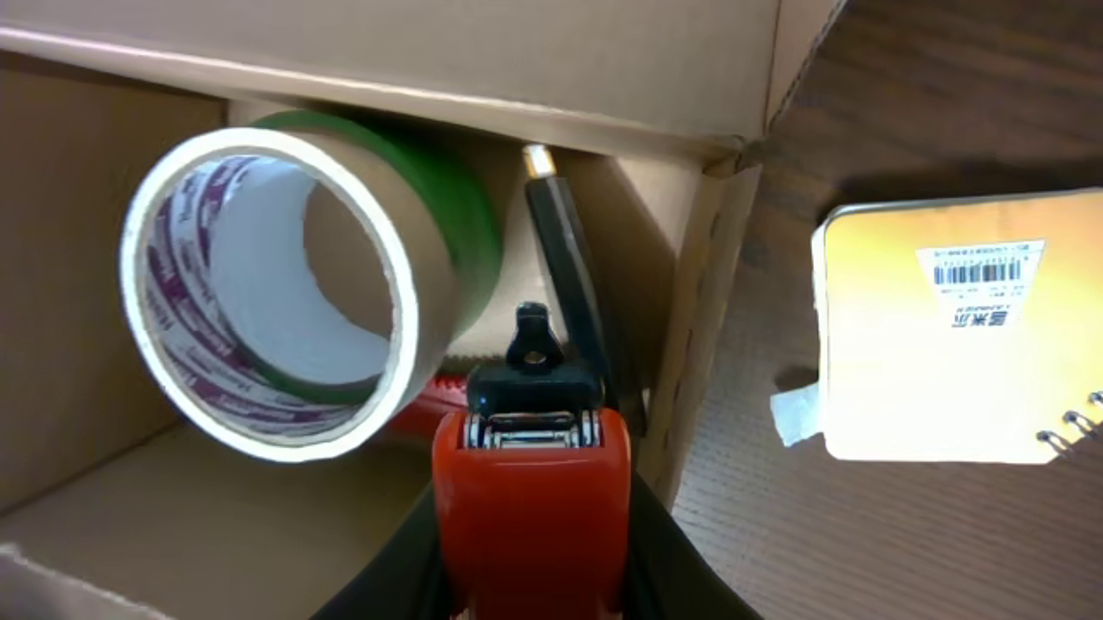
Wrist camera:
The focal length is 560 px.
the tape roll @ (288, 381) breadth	9.0 centimetres.
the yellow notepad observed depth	15.9 centimetres.
